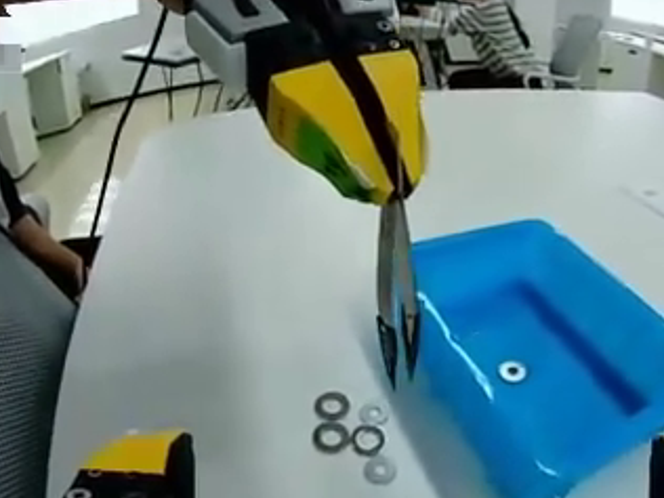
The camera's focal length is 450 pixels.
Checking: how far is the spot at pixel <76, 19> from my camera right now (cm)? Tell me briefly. About 337.3 cm from the camera.
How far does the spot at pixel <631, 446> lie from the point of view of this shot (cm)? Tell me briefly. It's roughly 14.0 cm from the lens.
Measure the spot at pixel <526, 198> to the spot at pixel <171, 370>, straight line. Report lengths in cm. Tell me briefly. Roughly 36.8 cm in a straight line.
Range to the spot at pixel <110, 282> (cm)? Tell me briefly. Around 34.6 cm.
